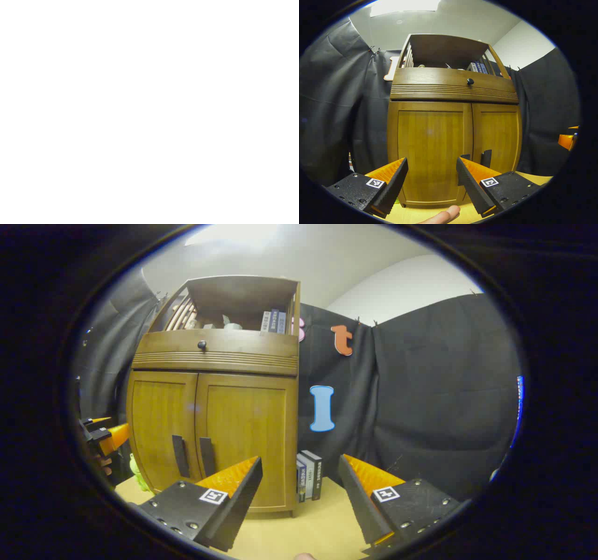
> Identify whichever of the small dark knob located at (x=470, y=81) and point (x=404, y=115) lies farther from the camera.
the small dark knob located at (x=470, y=81)
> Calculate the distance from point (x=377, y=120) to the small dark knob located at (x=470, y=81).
roughly 64.8 cm
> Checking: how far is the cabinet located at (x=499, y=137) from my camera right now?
roughly 32.6 cm
